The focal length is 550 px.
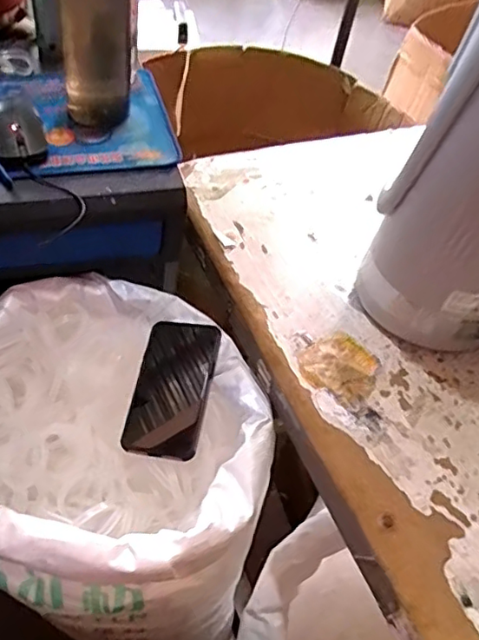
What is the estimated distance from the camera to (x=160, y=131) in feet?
2.24

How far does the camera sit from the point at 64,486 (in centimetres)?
57.2

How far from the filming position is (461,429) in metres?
0.55

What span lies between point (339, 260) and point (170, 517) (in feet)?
1.18

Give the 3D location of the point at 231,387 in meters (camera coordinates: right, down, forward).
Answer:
(-0.012, 0.076, 0.601)

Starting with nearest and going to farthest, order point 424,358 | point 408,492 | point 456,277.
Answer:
point 408,492 → point 456,277 → point 424,358

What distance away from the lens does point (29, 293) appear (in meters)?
0.62

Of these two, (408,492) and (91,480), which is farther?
(91,480)

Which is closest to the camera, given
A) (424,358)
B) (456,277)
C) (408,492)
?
(408,492)

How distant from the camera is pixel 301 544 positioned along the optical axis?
67.0cm

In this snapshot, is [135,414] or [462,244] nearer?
[462,244]

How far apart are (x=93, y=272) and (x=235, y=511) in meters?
0.33

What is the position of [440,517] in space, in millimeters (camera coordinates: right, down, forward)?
(166, 170, 484)

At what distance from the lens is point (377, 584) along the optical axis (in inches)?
18.23

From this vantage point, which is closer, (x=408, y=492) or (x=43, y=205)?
(x=408, y=492)

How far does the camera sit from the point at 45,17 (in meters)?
0.73

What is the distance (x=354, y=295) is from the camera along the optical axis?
66.1cm

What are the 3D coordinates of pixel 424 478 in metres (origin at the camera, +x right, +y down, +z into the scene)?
(0.160, 0.144, 0.507)

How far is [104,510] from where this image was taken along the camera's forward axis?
51.4 cm

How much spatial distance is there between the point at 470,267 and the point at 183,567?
0.37m

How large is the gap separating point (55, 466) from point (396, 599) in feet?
1.19

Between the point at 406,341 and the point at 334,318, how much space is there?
0.256 feet

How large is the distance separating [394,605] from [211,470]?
0.21 meters
